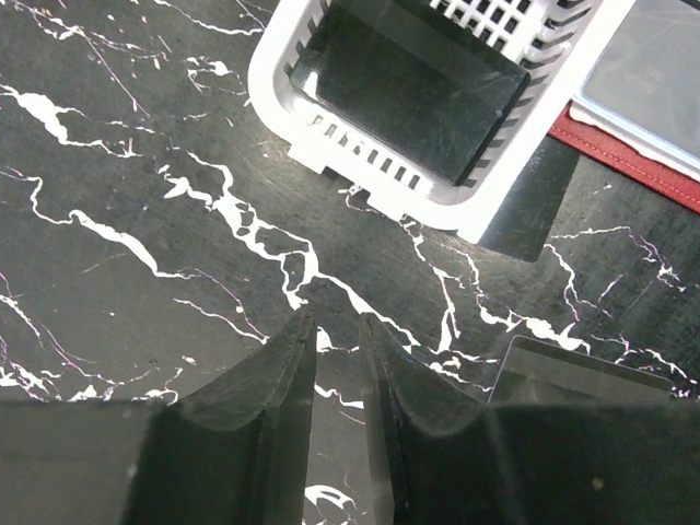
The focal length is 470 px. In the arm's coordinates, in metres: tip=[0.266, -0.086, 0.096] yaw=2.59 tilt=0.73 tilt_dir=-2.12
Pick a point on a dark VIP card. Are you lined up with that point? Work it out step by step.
Dark VIP card: at (689, 77)
Going straight down, the gripper lands at: (337, 279)
Error right in the image ≈ 0.150 m
Error up in the image ≈ 0.090 m
Image right, in the arm's axes = (cos(yaw), sin(yaw)) = (cos(2.59), sin(2.59)) = (-0.852, 0.524)
Image up, in the arm's axes = (-sin(yaw), cos(yaw)) = (-0.524, -0.852)
Move = error right × image right + error up × image up = 0.150 × (-0.852, 0.524) + 0.090 × (-0.524, -0.852) = (-0.175, 0.002) m
New position = tip + move = (0.266, -0.086) + (-0.175, 0.002) = (0.091, -0.084) m
Distance to move = √((-0.175)² + 0.002²) = 0.175 m
Lined up (within 0.02 m)? 0.175 ≥ 0.02, so no
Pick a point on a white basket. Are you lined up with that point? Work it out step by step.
White basket: at (551, 33)
Going straight down, the gripper lands at: (337, 279)
Error right in the image ≈ 0.094 m
Error up in the image ≈ 0.111 m
Image right, in the arm's axes = (cos(yaw), sin(yaw)) = (cos(2.59), sin(2.59)) = (-0.852, 0.524)
Image up, in the arm's axes = (-sin(yaw), cos(yaw)) = (-0.524, -0.852)
Move = error right × image right + error up × image up = 0.094 × (-0.852, 0.524) + 0.111 × (-0.524, -0.852) = (-0.138, -0.045) m
New position = tip + move = (0.266, -0.086) + (-0.138, -0.045) = (0.128, -0.131) m
Distance to move = √((-0.138)² + (-0.045)²) = 0.145 m
Lined up (within 0.02 m)? 0.145 ≥ 0.02, so no
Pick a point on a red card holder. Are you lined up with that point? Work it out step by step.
Red card holder: at (590, 139)
Going straight down, the gripper lands at: (337, 279)
Error right in the image ≈ 0.113 m
Error up in the image ≈ 0.065 m
Image right, in the arm's axes = (cos(yaw), sin(yaw)) = (cos(2.59), sin(2.59)) = (-0.852, 0.524)
Image up, in the arm's axes = (-sin(yaw), cos(yaw)) = (-0.524, -0.852)
Move = error right × image right + error up × image up = 0.113 × (-0.852, 0.524) + 0.065 × (-0.524, -0.852) = (-0.130, 0.004) m
New position = tip + move = (0.266, -0.086) + (-0.130, 0.004) = (0.136, -0.082) m
Distance to move = √((-0.130)² + 0.004²) = 0.130 m
Lined up (within 0.02 m)? 0.130 ≥ 0.02, so no
